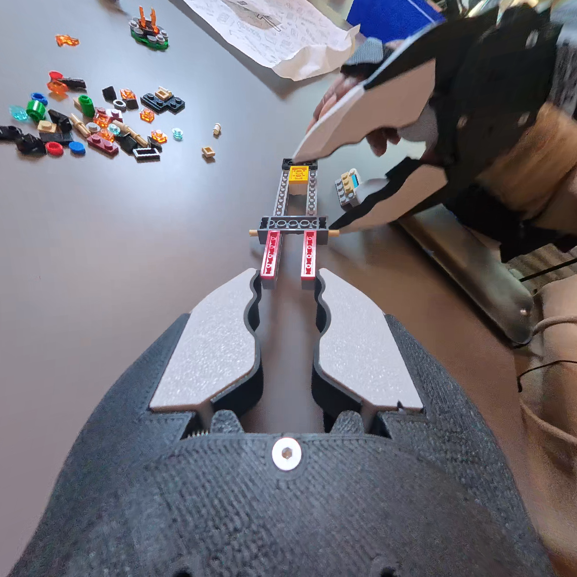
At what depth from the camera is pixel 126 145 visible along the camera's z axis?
0.565 ft

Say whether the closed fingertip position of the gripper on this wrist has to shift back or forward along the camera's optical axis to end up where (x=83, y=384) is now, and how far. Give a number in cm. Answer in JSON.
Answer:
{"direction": "back", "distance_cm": 3.1}

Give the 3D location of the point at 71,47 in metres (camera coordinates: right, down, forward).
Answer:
(-0.172, -0.192, 0.193)

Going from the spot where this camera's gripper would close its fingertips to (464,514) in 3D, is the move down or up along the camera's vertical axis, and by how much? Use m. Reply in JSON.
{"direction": "down", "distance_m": 0.048}

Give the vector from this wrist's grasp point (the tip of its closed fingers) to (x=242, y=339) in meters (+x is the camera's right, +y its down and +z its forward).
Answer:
(-0.015, 0.026, -0.062)

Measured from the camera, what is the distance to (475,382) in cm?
21.9

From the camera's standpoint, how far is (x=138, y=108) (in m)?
0.194

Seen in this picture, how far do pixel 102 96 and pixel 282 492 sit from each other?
272 millimetres

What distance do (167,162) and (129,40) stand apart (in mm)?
149

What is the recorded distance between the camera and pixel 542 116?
221mm

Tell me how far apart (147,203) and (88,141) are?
0.186 ft

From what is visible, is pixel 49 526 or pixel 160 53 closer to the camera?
pixel 49 526

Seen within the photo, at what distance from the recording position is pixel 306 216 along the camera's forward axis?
0.543 ft

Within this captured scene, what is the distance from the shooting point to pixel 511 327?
25.9cm

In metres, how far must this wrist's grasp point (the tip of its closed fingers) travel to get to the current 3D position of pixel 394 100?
0.123

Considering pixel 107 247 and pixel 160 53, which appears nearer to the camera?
pixel 107 247

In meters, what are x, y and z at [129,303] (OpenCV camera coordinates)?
(-0.088, 0.008, 0.135)

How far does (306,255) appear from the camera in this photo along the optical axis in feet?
0.485

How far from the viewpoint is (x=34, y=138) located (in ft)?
0.475

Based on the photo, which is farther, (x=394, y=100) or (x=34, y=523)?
(x=394, y=100)

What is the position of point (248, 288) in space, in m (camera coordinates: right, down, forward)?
(-0.018, 0.000, 0.109)

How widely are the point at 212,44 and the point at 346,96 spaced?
236 millimetres

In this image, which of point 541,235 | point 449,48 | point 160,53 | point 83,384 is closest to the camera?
point 83,384

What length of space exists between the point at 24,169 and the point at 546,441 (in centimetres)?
42.7

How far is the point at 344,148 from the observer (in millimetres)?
298

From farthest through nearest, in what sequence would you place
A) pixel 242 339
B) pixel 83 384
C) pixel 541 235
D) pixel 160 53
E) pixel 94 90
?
1. pixel 541 235
2. pixel 160 53
3. pixel 94 90
4. pixel 83 384
5. pixel 242 339

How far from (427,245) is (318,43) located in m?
0.383
